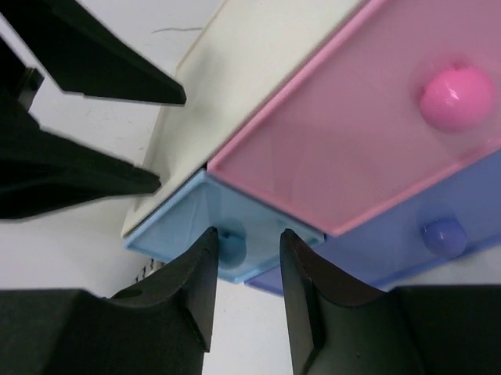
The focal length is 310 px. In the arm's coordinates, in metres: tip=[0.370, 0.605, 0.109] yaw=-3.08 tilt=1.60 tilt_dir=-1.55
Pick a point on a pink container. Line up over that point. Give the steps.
Pink container: at (341, 146)
Going straight down, the gripper lands at: (250, 235)
Error right in the image ≈ 0.062 m
Error up in the image ≈ 0.001 m
Image right, in the arm's axes = (cos(yaw), sin(yaw)) = (cos(-3.08), sin(-3.08)) = (-0.998, -0.062)
Image up, in the arm's axes = (-sin(yaw), cos(yaw)) = (0.062, -0.998)
Move = error right * image right + error up * image up = 0.062 * (-0.998, -0.062) + 0.001 * (0.062, -0.998) = (-0.062, -0.005) m
New position = tip + move = (0.370, 0.605) + (-0.062, -0.005) = (0.308, 0.600) m
Distance to move = sqrt((-0.062)^2 + (-0.005)^2) = 0.062 m
Already lined up (within 0.02 m)? 0.062 >= 0.02, so no
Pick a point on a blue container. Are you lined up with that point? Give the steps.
Blue container: at (251, 226)
Going straight down, the gripper lands at: (250, 235)
Error right in the image ≈ 0.007 m
Error up in the image ≈ 0.000 m
Image right, in the arm's axes = (cos(yaw), sin(yaw)) = (cos(-3.08), sin(-3.08)) = (-0.998, -0.062)
Image up, in the arm's axes = (-sin(yaw), cos(yaw)) = (0.062, -0.998)
Move = error right * image right + error up * image up = 0.007 * (-0.998, -0.062) + 0.000 * (0.062, -0.998) = (-0.007, 0.000) m
New position = tip + move = (0.370, 0.605) + (-0.007, 0.000) = (0.363, 0.605) m
Distance to move = sqrt((-0.007)^2 + 0.000^2) = 0.007 m
Lined up (within 0.02 m)? 0.007 < 0.02, so yes
